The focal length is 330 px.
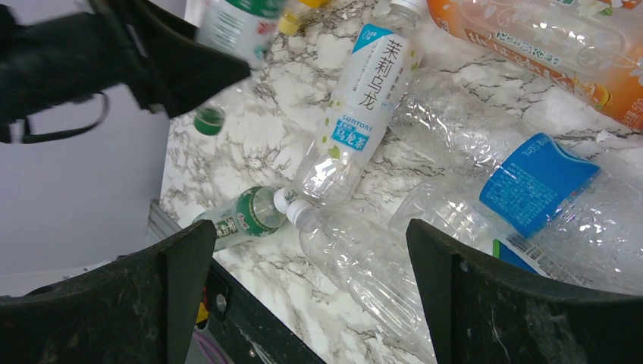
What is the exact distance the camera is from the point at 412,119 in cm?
26.2

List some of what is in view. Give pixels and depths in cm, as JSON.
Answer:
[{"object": "white tea bottle", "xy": [356, 114], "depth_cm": 29.4}, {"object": "blue-labelled bottle", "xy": [539, 183], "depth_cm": 19.1}]

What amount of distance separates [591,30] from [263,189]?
335 mm

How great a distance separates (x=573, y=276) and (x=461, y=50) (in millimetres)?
197

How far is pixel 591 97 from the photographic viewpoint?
18.9 cm

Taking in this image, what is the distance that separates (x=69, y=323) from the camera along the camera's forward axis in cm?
6.2

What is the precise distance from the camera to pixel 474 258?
9.4 cm

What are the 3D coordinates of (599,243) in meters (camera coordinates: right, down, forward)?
(0.150, 0.032, 0.177)

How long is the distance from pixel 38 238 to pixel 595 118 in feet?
2.924

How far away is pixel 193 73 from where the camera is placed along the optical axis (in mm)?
268

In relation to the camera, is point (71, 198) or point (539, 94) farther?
point (71, 198)

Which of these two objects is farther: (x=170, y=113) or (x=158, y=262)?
(x=170, y=113)

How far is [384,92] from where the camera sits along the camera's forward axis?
28.7 cm

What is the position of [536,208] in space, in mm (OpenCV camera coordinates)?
(125, 14, 192)

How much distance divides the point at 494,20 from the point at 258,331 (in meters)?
0.475

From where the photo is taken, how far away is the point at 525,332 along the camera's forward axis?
0.065 metres

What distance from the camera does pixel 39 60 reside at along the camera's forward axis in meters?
0.214
